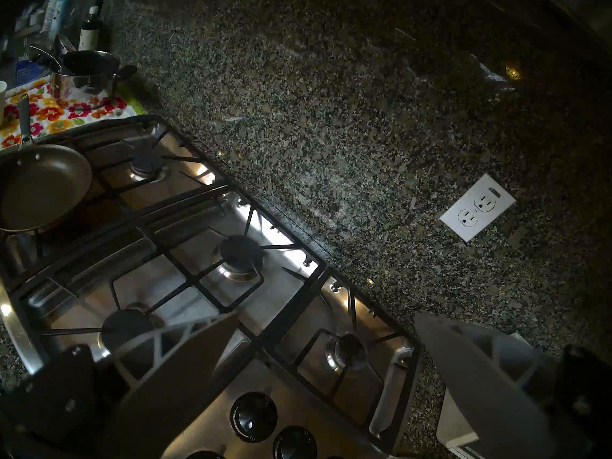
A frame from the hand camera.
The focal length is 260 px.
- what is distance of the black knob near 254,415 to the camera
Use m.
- about 0.342 m
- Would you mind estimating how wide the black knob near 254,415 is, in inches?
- about 2.6 in
